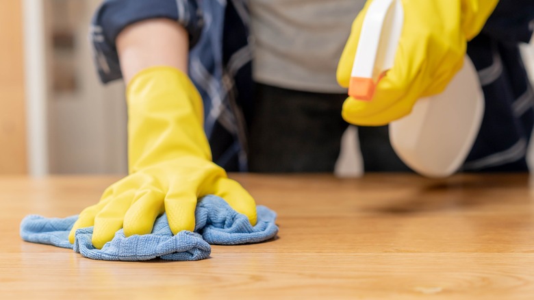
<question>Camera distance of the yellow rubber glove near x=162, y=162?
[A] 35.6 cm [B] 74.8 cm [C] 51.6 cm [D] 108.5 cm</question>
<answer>[D] 108.5 cm</answer>
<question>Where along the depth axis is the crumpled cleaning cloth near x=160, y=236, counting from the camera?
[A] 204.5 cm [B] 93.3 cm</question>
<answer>[B] 93.3 cm</answer>
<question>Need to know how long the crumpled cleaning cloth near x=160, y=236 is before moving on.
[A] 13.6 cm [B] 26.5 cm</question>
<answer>[B] 26.5 cm</answer>
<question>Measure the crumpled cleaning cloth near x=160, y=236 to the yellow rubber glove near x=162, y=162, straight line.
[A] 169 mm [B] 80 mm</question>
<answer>[A] 169 mm</answer>
